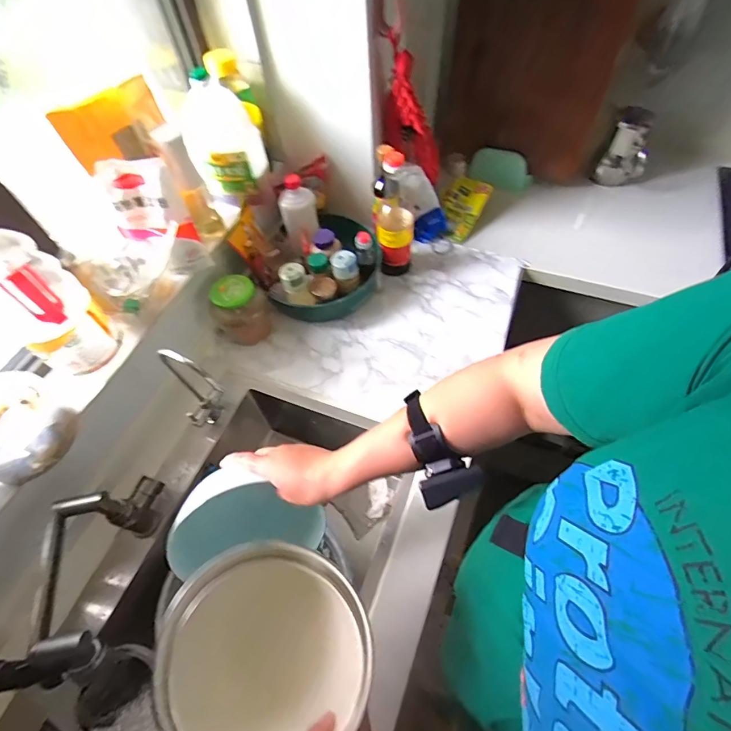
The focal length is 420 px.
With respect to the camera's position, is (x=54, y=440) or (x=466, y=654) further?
(x=54, y=440)

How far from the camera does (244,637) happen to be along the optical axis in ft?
1.738

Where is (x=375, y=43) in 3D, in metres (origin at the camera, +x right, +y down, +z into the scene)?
(0.019, -0.615, 0.800)

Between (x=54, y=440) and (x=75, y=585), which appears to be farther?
(x=75, y=585)

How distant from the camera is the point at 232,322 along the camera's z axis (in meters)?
0.862

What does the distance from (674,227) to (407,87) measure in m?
0.895

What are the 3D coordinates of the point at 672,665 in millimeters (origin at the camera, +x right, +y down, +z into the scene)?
(143, 140, 199)

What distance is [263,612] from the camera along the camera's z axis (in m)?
0.558

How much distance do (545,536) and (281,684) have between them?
40.7 cm

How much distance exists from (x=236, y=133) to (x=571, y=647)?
0.913 meters

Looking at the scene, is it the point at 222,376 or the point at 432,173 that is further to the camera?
the point at 432,173

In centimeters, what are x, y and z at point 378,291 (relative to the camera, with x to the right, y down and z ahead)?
(3.1, -17.3, 98.0)

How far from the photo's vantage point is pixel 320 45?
787 millimetres

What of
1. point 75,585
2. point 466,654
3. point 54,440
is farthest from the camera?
point 75,585

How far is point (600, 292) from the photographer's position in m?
0.986

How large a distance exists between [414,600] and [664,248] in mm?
1244

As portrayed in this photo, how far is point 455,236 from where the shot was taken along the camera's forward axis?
1.067 metres

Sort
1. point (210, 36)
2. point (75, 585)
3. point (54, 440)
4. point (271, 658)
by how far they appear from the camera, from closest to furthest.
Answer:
1. point (271, 658)
2. point (54, 440)
3. point (75, 585)
4. point (210, 36)

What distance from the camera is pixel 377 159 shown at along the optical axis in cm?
94.0

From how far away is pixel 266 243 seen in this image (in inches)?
36.99

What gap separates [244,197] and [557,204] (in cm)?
84.4

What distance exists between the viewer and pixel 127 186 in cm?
68.4

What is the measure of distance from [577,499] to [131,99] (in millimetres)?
858
